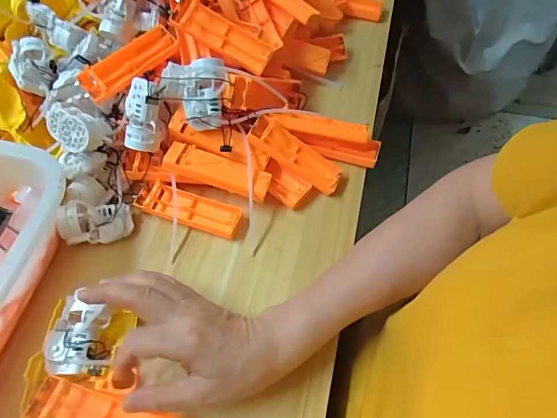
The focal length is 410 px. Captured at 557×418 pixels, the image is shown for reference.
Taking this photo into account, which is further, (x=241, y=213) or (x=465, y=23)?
(x=465, y=23)

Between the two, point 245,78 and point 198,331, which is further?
point 245,78

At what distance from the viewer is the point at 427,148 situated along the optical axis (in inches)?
53.69

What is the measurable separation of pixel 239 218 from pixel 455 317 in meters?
0.234

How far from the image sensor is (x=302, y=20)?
47.3cm

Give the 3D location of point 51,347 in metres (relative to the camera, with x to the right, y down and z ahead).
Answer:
(-0.183, 0.112, 0.332)

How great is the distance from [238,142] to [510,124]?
4.412ft

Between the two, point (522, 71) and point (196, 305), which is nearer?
point (196, 305)

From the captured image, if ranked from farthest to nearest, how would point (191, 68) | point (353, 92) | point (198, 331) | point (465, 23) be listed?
1. point (465, 23)
2. point (353, 92)
3. point (191, 68)
4. point (198, 331)

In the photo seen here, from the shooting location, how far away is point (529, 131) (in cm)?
31.2

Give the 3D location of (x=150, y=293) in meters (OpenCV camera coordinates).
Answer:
(-0.099, 0.066, 0.320)

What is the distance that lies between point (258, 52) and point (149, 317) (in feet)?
0.955

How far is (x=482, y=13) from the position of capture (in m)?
1.061

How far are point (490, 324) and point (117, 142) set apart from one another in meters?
0.385

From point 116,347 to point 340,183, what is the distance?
0.902 feet

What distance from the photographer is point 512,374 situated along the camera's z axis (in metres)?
0.205

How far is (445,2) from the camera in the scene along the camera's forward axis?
3.789ft

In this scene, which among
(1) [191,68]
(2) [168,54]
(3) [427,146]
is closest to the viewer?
(1) [191,68]

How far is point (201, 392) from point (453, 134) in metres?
1.353

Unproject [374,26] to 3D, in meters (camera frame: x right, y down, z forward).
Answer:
(0.141, -0.267, 0.601)

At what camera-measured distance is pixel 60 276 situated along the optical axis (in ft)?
1.332

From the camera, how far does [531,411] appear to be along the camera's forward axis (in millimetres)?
191

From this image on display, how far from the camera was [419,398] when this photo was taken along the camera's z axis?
0.261 m
